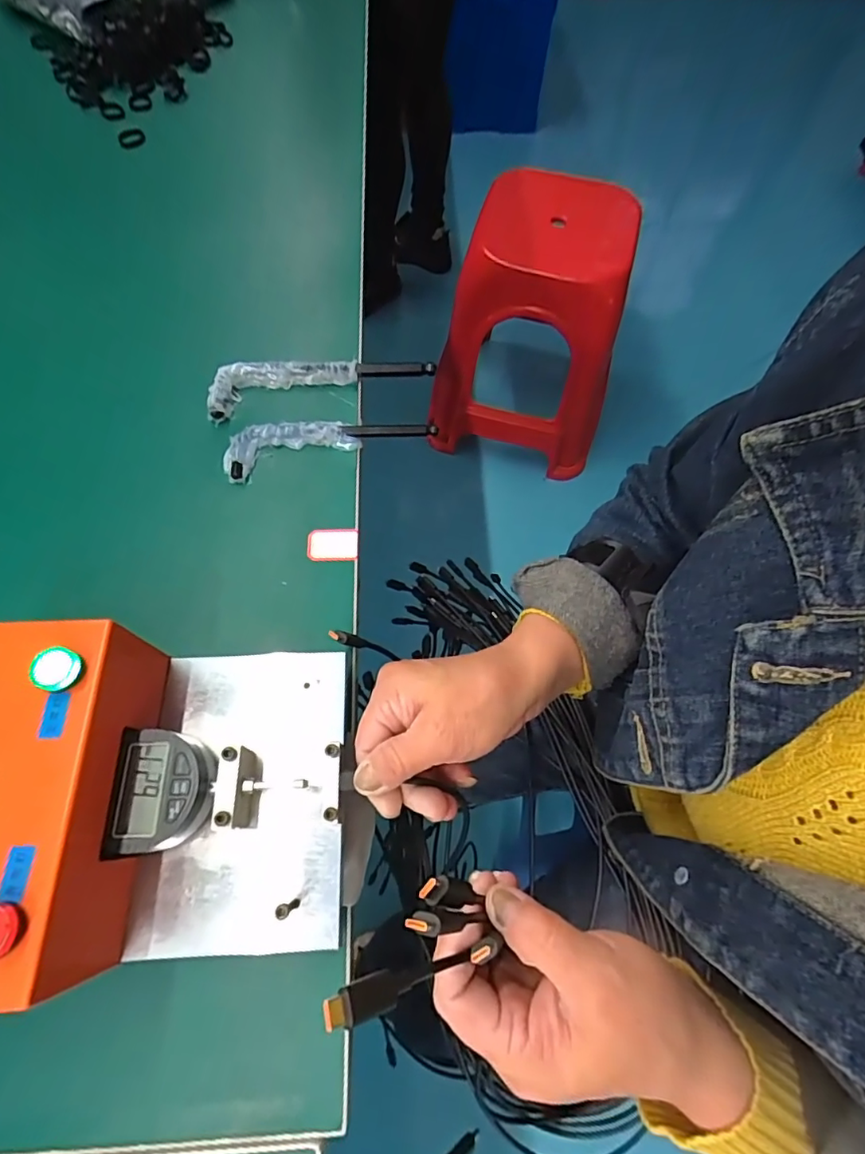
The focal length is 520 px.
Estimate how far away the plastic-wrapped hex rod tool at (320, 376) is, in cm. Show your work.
Opposite edges: (207, 414), (434, 363)
Real size across the line of sight: about 18.7 cm
Size in the image = sqrt((434 - 207)^2 + (414 - 363)^2) = 233 px
Depth = focal length * real size / size in the image = 520 * 18.7 / 233 = 41.7 cm
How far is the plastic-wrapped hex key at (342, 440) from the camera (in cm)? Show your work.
Opposite edges: (228, 478), (434, 426)
Real size across the line of sight: about 16.3 cm
Size in the image = sqrt((434 - 228)^2 + (478 - 426)^2) = 212 px
Depth = focal length * real size / size in the image = 520 * 16.3 / 212 = 40.0 cm
